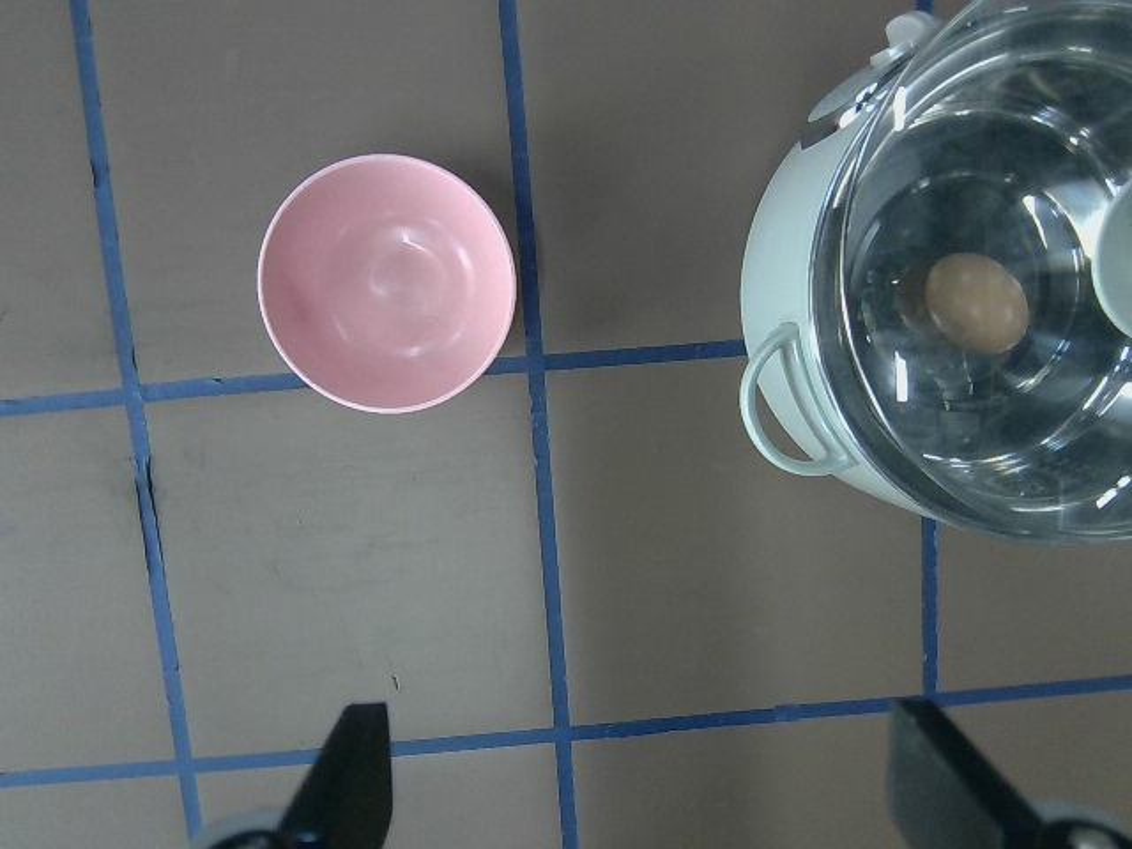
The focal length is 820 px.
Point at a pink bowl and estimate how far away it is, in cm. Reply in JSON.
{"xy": [386, 269], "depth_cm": 47.0}
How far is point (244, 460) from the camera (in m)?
0.493
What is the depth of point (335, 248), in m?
0.459
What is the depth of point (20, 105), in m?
0.461
